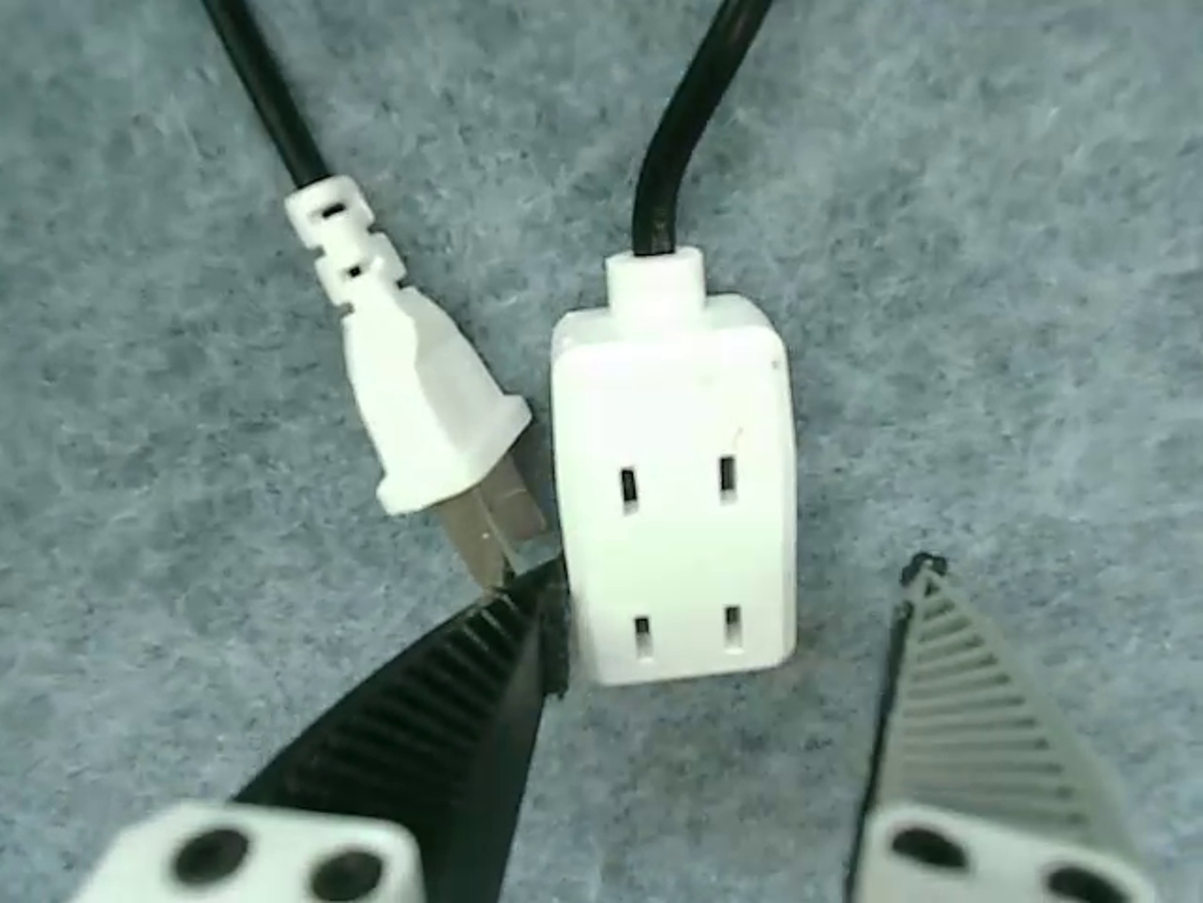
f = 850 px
The distance separating the white two-prong plug located at (x=429, y=403) and the white outlet block located at (x=675, y=480) is roughly 3.1 centimetres.
The span of the white outlet block from edge to edge is 3.0 centimetres.
The camera sees the white outlet block at a depth of 10.4 centimetres.
